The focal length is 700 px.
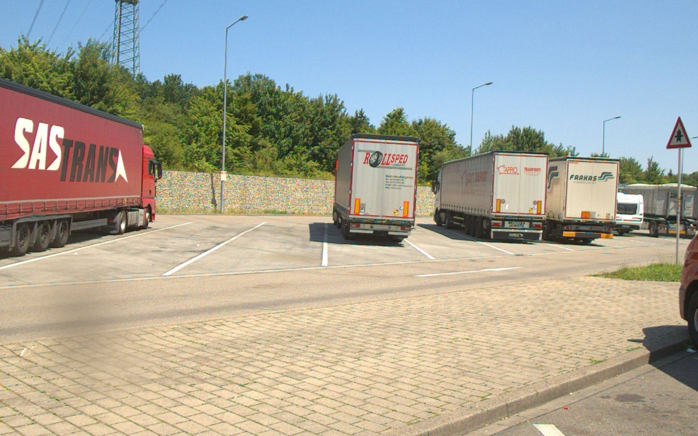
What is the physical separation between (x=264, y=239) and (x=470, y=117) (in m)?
45.7

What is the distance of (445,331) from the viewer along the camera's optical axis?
8.21 m

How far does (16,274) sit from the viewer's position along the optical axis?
14.4 meters

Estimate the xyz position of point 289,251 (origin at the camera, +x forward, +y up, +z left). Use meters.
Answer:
(22.46, -1.02, 1.88)

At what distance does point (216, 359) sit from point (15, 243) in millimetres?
12645

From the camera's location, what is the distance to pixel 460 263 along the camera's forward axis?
2036cm

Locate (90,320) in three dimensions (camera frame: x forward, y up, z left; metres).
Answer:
(9.00, -1.25, 3.31)

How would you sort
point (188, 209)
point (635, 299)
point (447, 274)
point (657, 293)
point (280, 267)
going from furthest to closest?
point (188, 209)
point (280, 267)
point (447, 274)
point (657, 293)
point (635, 299)

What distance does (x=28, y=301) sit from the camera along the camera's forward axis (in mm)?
10780

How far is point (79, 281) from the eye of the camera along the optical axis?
45.6ft

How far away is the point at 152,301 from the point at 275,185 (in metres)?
41.5

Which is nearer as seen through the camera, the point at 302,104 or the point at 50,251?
the point at 50,251

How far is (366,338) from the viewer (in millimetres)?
7667

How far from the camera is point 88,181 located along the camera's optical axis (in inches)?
859

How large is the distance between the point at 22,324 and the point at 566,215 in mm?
30753

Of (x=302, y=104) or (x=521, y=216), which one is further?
(x=302, y=104)

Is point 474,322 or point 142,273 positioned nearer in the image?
point 474,322

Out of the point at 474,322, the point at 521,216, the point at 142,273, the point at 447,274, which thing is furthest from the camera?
the point at 521,216

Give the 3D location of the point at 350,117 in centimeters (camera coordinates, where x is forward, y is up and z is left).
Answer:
(6389, 866, -9)

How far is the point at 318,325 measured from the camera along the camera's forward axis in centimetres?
837

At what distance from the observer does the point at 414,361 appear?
6.62 m

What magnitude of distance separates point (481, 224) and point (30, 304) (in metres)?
26.6

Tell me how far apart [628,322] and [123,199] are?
20203 mm
